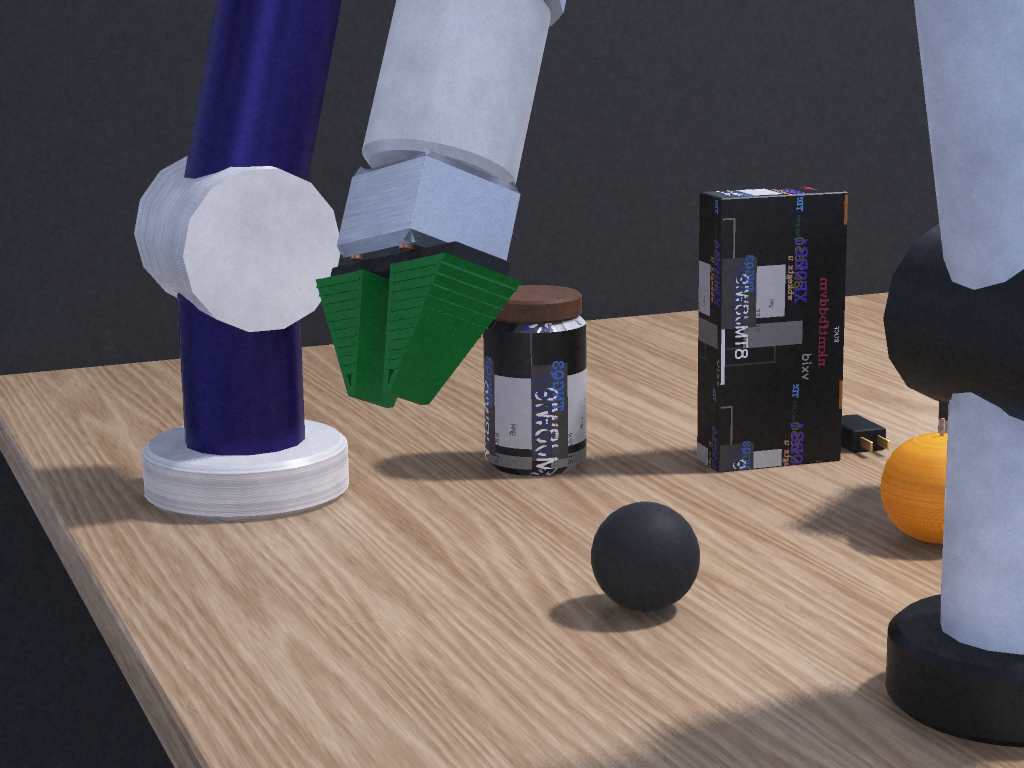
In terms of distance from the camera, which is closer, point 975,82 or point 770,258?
point 975,82

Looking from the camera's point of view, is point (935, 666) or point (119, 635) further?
point (119, 635)

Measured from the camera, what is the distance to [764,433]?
3.997ft

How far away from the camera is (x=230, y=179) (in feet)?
3.55

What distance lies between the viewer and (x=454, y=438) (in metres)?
1.31

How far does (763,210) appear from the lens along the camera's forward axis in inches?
46.61

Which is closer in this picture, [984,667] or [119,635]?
[984,667]

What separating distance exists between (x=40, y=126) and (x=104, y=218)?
91 mm

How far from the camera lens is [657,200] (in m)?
1.73

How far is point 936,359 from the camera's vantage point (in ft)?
2.62

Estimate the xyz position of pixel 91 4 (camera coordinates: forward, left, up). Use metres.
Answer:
(1.496, 0.340, 0.307)

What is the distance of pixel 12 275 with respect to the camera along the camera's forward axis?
59.70 inches

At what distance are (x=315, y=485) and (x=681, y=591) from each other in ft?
0.94

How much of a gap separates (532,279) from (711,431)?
50.5cm

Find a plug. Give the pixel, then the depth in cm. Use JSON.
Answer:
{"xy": [862, 434], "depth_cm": 125.6}

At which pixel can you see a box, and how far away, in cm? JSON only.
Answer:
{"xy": [771, 326], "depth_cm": 120.3}

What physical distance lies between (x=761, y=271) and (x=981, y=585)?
1.386 feet

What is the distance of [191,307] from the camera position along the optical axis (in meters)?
1.13

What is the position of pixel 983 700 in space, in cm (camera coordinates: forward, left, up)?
(78.9, -20.1, -13.5)
